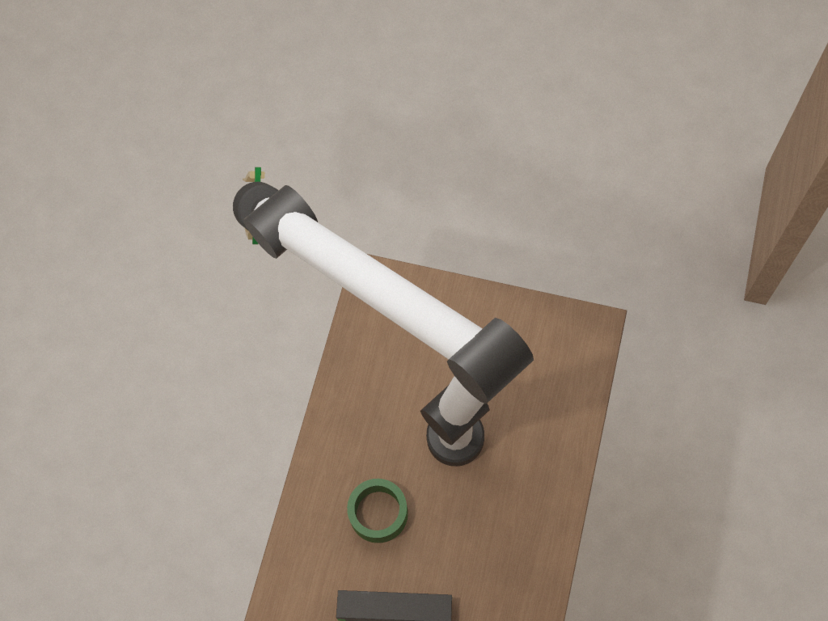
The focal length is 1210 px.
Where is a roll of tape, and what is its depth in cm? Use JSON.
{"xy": [369, 489], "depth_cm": 206.2}
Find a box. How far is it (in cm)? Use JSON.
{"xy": [392, 606], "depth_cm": 198.1}
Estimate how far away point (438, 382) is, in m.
2.159
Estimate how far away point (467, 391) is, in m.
1.660
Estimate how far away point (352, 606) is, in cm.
198.4
